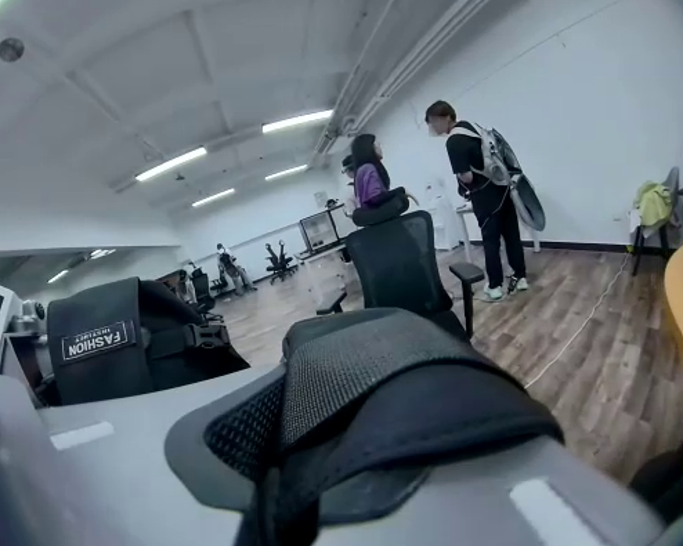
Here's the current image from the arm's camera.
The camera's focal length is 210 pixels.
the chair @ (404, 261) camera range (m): 1.2
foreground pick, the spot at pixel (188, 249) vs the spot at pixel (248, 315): spot at pixel (248, 315)
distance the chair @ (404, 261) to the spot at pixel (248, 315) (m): 3.2
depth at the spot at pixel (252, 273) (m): 5.6
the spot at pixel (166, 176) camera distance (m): 3.5
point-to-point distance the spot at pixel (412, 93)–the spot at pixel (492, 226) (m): 2.9
